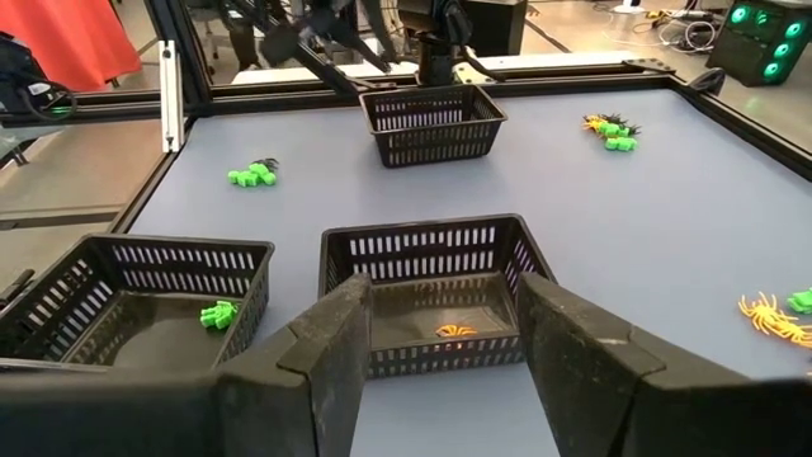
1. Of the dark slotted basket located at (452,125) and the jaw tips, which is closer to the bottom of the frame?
the jaw tips
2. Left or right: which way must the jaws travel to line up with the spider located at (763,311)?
right
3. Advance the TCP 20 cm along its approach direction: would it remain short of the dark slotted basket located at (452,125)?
yes
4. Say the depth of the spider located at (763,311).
30.7 cm
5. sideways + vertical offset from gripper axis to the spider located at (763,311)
right 25.7 cm and down 11.0 cm
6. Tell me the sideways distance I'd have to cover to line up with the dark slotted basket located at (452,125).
right 4.0 cm
